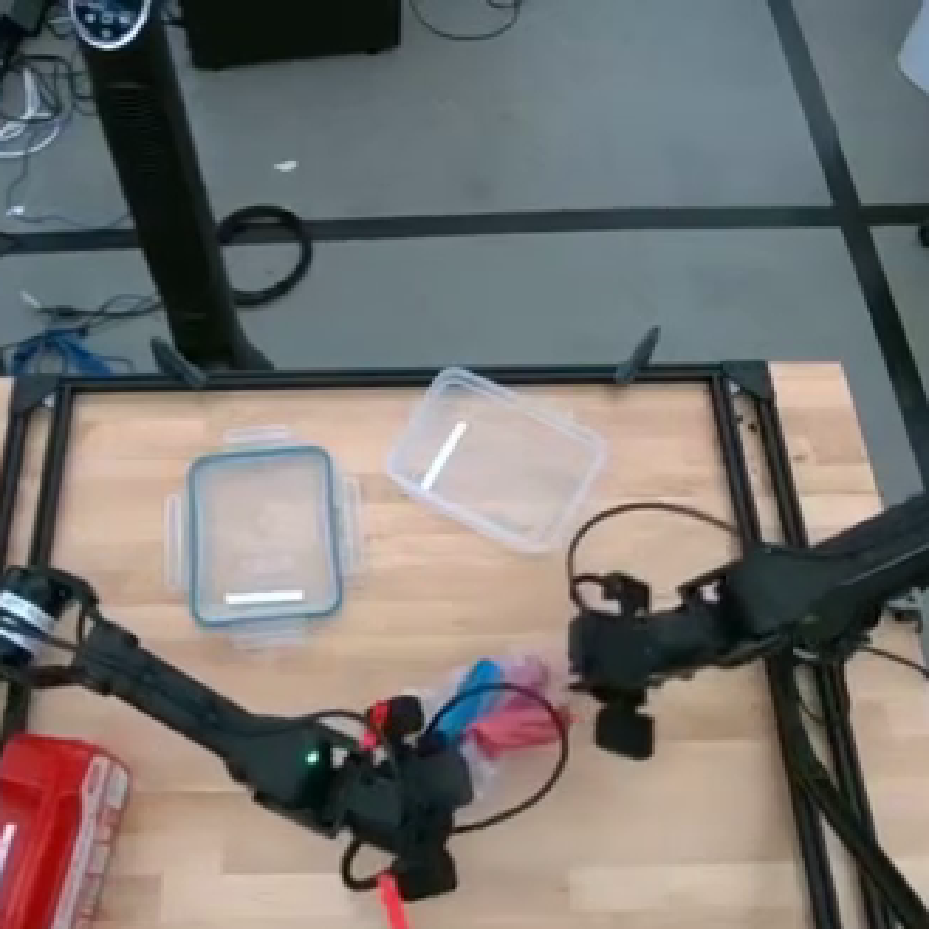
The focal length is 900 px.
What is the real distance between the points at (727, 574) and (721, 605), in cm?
2.8
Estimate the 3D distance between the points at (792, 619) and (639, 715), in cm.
19.1
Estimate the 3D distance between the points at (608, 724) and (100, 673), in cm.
47.0
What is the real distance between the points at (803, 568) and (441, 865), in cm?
41.2
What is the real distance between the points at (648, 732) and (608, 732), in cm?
4.5
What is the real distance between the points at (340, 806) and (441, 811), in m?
0.085
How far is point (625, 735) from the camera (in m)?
0.850
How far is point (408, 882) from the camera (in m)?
0.835
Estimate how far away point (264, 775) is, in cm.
72.1
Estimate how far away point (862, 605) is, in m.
0.875
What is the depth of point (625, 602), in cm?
91.6
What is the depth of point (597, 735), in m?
0.860
